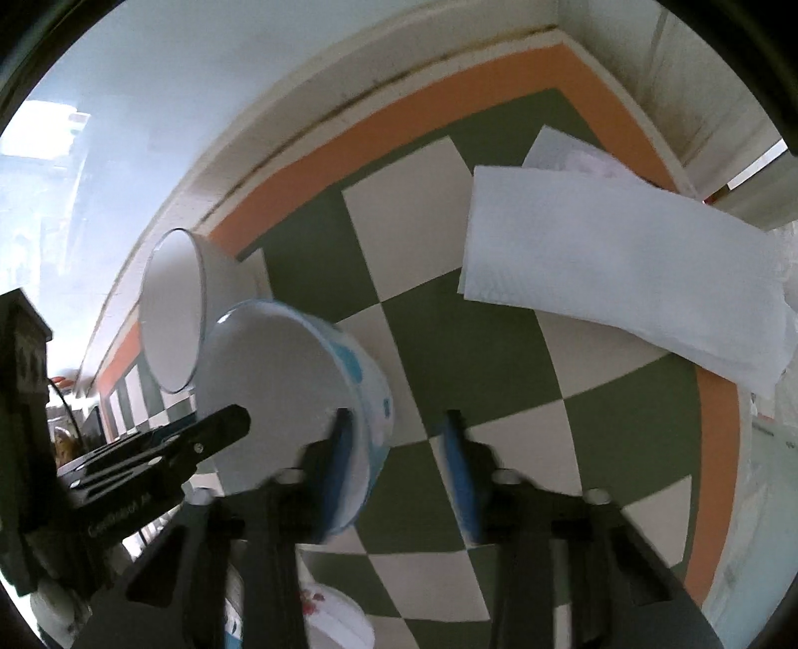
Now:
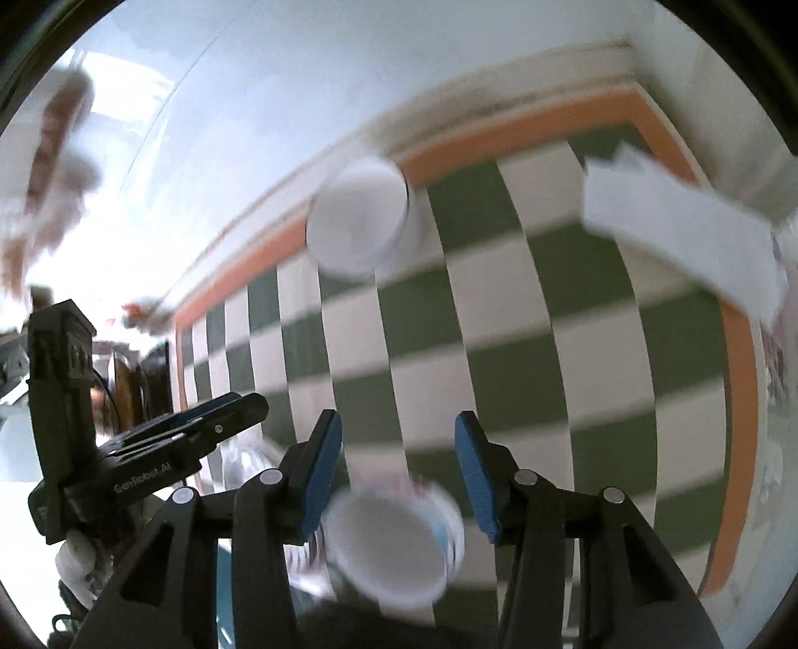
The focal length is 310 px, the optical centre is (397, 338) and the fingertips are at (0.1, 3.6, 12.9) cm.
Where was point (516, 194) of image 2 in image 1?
[367, 235]
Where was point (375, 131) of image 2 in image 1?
[198, 175]
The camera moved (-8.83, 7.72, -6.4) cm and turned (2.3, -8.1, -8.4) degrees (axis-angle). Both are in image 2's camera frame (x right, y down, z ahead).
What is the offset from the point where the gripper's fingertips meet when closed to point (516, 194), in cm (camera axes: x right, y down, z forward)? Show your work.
Match in image 1: (367, 235)
Lens distortion: too large to triangulate
Depth ≈ 23.9 cm
Right of the camera ≈ 10.6 cm
Down from the camera ≈ -12.8 cm
From the fingertips = (right, down, depth) - fingertips = (10.6, -12.8, 23.9) - (0.1, 3.6, 12.9) = (10.5, -16.4, 11.0) cm
Is that point where the fingertips would close? no
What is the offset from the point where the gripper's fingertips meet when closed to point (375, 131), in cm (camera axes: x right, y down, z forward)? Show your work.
Match in image 1: (198, 175)
Lens distortion: too large to triangulate
Depth ≈ 25.3 cm
Right of the camera ≈ -2.1 cm
Down from the camera ≈ -20.2 cm
From the fingertips = (right, down, depth) - fingertips = (-2.1, -20.2, 25.3) - (0.1, 3.6, 12.9) = (-2.2, -23.8, 12.4) cm
Is that point where the fingertips would close? no
